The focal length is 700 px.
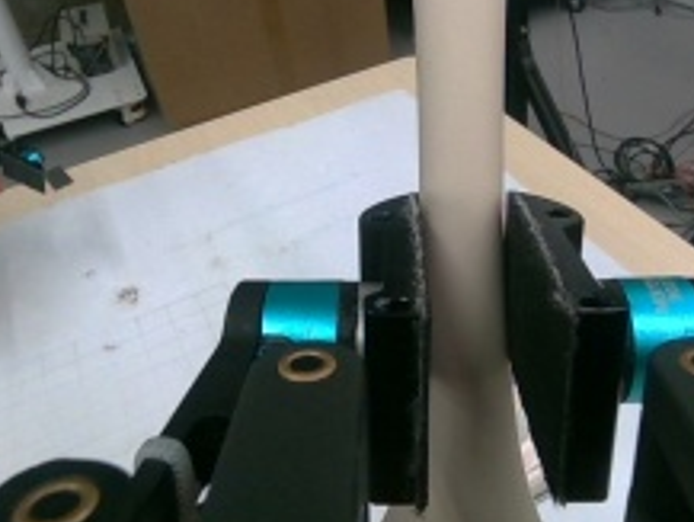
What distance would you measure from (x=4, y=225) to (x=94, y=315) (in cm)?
18.9

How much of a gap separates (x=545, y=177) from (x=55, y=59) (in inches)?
84.78

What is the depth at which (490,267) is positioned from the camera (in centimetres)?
10.6

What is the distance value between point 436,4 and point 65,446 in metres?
0.441

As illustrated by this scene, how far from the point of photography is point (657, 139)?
171.9 cm

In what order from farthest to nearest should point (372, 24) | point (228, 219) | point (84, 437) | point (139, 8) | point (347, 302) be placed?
1. point (372, 24)
2. point (139, 8)
3. point (228, 219)
4. point (84, 437)
5. point (347, 302)

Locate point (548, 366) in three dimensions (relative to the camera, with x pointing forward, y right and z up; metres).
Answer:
(0.082, 0.024, -0.013)

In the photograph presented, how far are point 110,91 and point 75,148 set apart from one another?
21.5 cm

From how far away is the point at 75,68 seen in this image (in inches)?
89.53

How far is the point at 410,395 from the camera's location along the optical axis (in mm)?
78

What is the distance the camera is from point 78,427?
18.58 inches

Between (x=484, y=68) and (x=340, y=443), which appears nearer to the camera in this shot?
(x=340, y=443)

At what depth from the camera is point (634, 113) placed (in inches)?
71.68

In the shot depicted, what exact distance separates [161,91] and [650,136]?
1.380 metres

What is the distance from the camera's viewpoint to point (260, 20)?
2.024 metres

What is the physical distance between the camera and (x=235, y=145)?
2.371 feet

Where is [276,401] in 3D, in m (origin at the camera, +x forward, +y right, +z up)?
(0.065, -0.006, -0.013)

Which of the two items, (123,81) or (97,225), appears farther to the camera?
(123,81)

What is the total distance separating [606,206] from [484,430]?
517 millimetres

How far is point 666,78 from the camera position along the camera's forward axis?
76.18 inches

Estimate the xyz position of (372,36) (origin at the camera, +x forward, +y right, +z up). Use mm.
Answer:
(2160, 83, 706)

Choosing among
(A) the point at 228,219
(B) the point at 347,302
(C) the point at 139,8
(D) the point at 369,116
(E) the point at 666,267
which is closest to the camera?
(B) the point at 347,302

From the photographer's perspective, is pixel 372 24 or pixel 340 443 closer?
pixel 340 443
